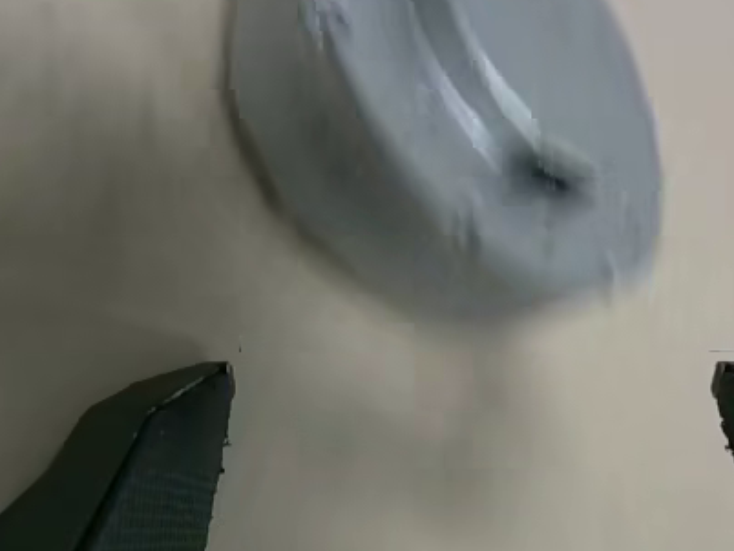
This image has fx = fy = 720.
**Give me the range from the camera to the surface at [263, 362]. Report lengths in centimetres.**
11.2 cm.

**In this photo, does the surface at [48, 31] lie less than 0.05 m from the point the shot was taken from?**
Nope.

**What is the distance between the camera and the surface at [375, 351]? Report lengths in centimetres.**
12.8 cm.

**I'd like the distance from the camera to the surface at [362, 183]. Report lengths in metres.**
0.104 m.

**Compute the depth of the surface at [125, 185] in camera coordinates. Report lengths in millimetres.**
104 mm.

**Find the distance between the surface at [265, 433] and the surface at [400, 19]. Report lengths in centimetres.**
6.3 cm.

